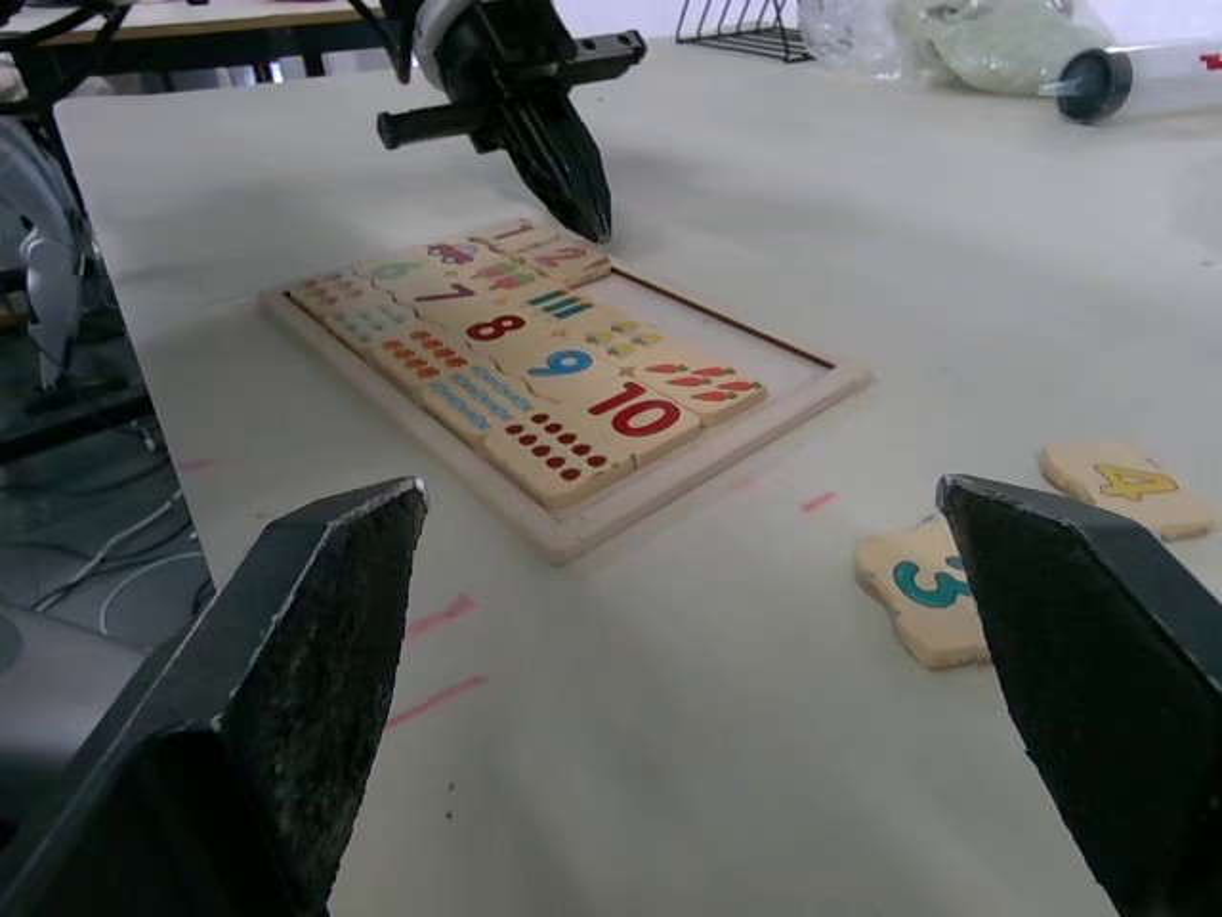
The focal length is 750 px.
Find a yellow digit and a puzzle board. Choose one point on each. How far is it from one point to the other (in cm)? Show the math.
Yellow digit: pixel (1131, 486), depth ≈ 19.0 cm
Puzzle board: pixel (583, 402), depth ≈ 22.6 cm
Offset in the image plane ≈ 14.5 cm
Depth offset = 22.6 - 19.0 = 3.6 cm
Total distance = √(offset in the image plane² + depth offset²) = √(14.5² + 3.6²) = 14.9 cm
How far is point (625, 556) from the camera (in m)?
0.178
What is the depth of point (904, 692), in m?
0.145
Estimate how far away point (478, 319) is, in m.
0.273
